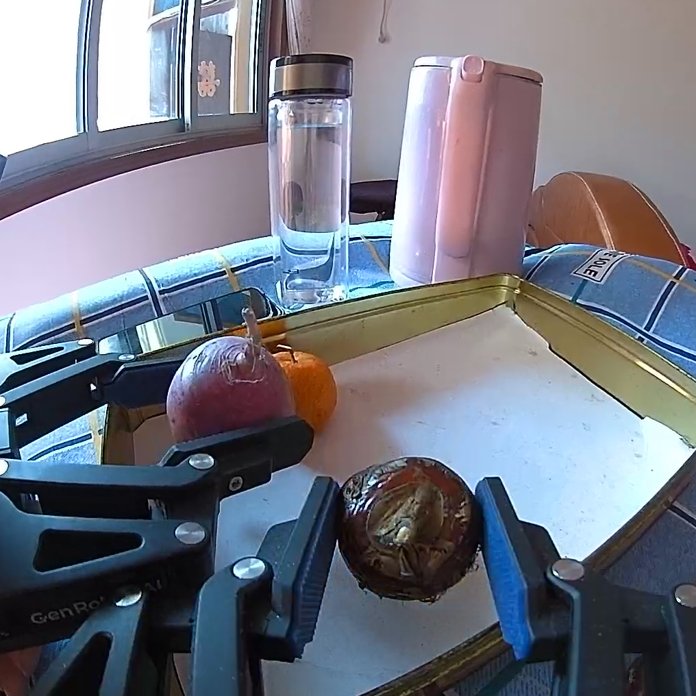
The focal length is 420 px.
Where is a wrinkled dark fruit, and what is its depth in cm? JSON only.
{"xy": [412, 522], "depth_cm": 9.9}
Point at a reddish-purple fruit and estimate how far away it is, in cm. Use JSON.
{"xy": [229, 382], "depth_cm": 13.0}
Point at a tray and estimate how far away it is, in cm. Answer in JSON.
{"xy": [644, 382], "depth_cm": 23.3}
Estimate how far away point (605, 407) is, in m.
0.249
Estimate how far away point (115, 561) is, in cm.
6.5
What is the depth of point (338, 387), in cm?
25.2
